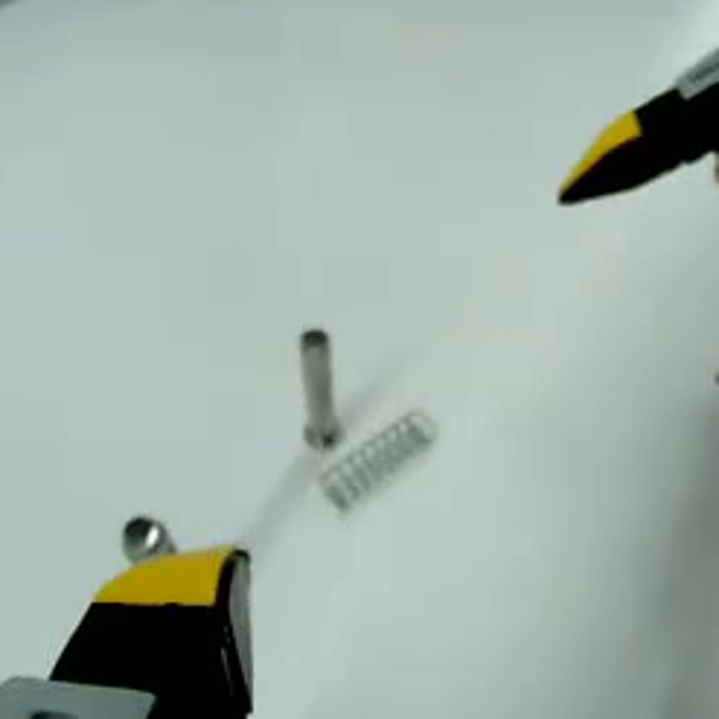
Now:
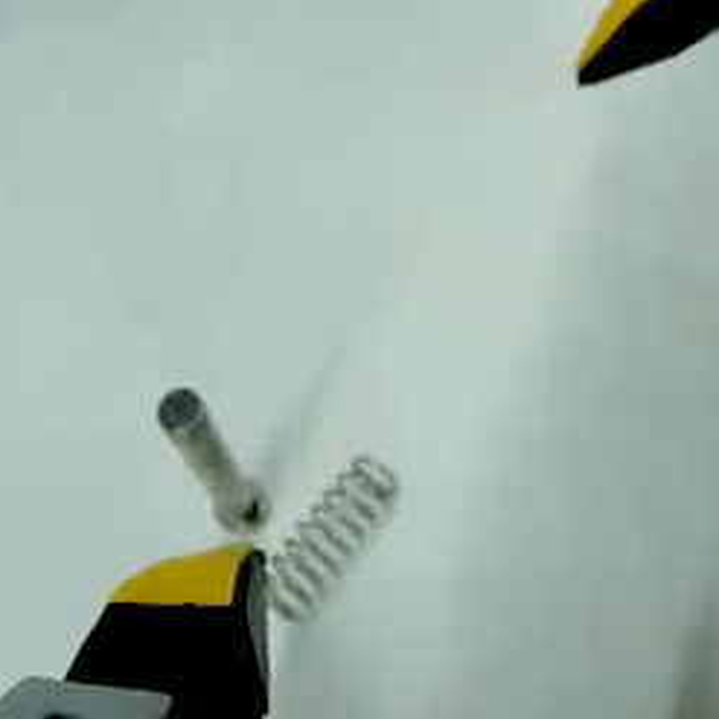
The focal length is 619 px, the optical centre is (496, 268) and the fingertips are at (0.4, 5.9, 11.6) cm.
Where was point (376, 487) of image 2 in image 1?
[420, 435]
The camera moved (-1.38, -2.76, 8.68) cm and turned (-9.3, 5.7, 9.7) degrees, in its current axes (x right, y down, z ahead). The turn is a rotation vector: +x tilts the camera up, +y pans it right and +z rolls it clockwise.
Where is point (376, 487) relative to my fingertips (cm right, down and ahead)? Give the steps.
Match in image 1: (420, 435)
Lens distortion: large, but it mostly cancels out here
Without the rotation = (420, 435) rotated by (9.3, -5.7, -9.7) degrees = (381, 348)
Disparity in y = 348 − 487 = -139 px
Pixels from centre = 348 − 268 = 80 px
Depth = (focal length × move down − pixels from centre × move ahead) ÷ disparity = (619 × (-2.76) − 80 × 8.68) ÷ (-139) = (-1708.44 − 694.4) ÷ (-139) = -2402.84 ÷ (-139) = 17.3 cm
Right of the camera ≈ -3.5 cm
Down from the camera ≈ 6.5 cm
Offset = (right, down, depth) − fingertips = (-3.5, 6.5, 17.3) − (0.4, 5.9, 11.6) = (-3.9, 0.6, 5.7) cm
Would the fingertips close on that exact spot? no
